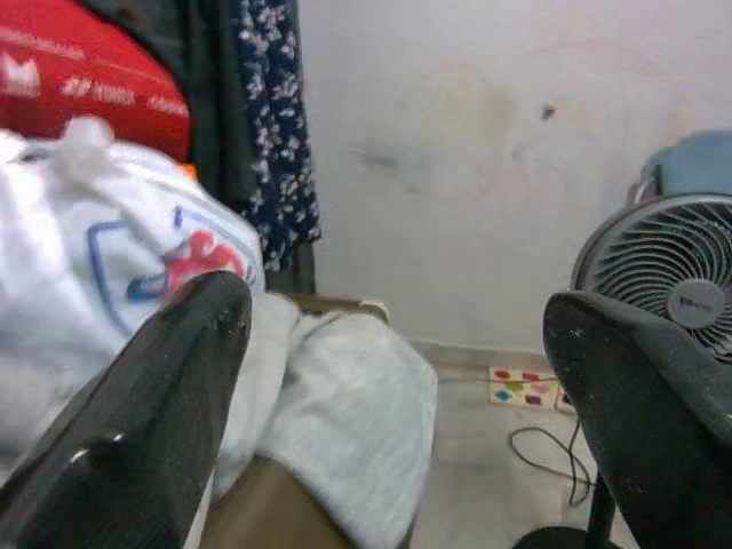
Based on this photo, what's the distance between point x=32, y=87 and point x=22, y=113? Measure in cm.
Around 2.2 cm
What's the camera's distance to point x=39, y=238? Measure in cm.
Around 30.1 cm
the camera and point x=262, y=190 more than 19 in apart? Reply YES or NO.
YES
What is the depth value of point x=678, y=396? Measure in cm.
Around 6.3 cm
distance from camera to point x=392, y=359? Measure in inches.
Around 15.8 in
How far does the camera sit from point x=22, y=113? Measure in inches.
Around 14.2 in
